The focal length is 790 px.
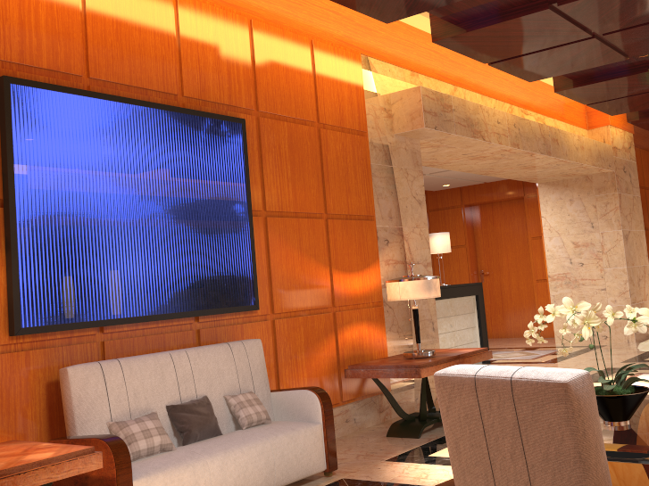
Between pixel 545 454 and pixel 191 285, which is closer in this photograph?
pixel 545 454

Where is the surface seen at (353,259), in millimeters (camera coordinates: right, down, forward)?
(255, 150, 7056)

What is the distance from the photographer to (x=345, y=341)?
684 cm

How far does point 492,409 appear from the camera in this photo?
93.1 inches

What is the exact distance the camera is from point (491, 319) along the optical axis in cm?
1577

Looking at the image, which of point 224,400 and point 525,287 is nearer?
point 224,400

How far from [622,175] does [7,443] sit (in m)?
11.3

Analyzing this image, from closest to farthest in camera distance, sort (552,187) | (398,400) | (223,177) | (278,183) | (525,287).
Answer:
(223,177) < (278,183) < (398,400) < (552,187) < (525,287)

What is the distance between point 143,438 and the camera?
4.41 meters

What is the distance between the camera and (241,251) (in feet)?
19.1

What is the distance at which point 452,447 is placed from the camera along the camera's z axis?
8.34 feet

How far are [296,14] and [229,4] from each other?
86 cm

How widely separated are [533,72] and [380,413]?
3782 mm

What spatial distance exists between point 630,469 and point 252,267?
3.13 metres

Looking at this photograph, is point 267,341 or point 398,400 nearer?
point 267,341

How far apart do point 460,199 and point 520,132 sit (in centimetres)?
613

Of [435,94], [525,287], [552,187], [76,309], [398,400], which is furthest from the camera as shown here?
[525,287]

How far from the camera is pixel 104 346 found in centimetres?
485

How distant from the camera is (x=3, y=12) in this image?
450cm

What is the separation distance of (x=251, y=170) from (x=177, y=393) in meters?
1.94

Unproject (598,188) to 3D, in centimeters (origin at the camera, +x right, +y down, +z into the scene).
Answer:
(445, -89, 1281)

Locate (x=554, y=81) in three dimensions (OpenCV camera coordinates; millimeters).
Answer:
(2662, -1868, 9067)

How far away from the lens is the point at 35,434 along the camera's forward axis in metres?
4.42
